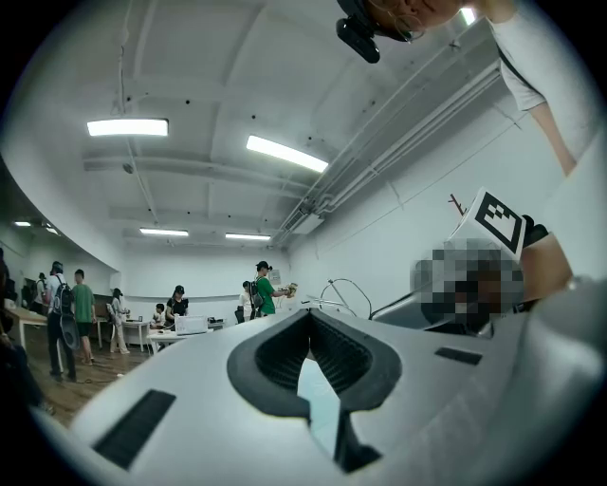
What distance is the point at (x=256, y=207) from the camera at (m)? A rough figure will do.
Somewhere near 3.6 m.
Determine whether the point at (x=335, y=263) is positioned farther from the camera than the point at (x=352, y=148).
Yes
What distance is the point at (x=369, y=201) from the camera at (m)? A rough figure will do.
Looks like 2.9 m.
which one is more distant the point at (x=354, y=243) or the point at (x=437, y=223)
It would be the point at (x=354, y=243).
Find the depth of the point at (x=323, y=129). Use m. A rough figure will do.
It's 2.3 m away.
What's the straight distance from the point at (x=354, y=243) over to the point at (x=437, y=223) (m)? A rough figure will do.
Straight line: 1.7 m.
